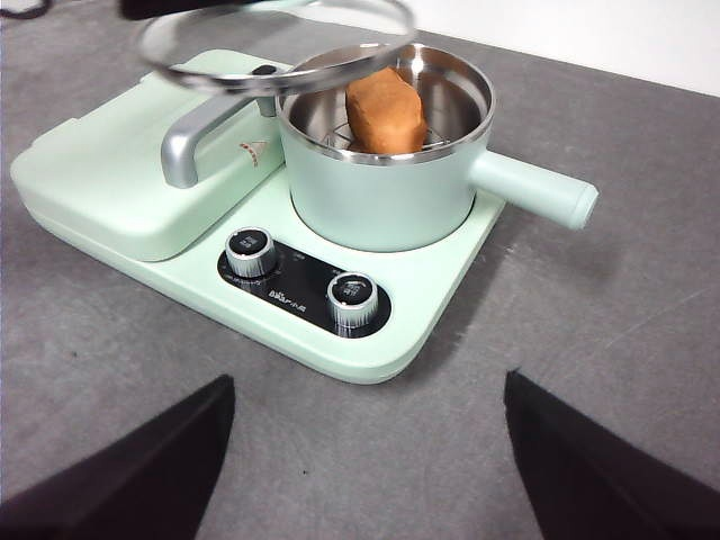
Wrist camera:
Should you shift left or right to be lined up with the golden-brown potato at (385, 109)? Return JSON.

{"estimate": "right"}

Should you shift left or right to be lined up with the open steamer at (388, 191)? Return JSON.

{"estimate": "right"}

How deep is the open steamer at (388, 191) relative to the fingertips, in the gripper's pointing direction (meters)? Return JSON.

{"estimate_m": 0.23}

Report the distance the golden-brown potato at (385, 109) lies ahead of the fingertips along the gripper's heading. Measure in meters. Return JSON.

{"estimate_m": 0.27}

